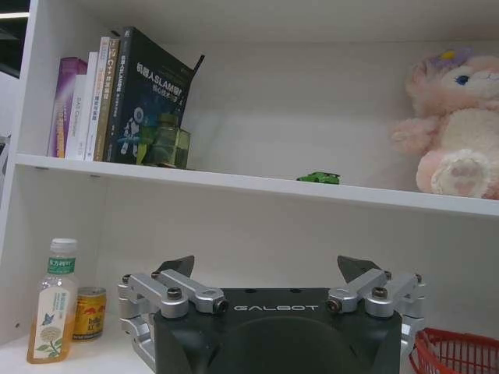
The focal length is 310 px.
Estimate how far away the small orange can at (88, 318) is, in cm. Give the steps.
True size: about 9.7 cm
Edge pixels: (86, 339), (93, 287)
Size in the image = sqrt((93 - 86)^2 + (339 - 287)^2) = 52 px
Depth = focal length * true size / size in the image = 310 * 9.7 / 52 = 57.8 cm
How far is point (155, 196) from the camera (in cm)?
72.9
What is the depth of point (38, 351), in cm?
50.5
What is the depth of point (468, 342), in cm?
54.7
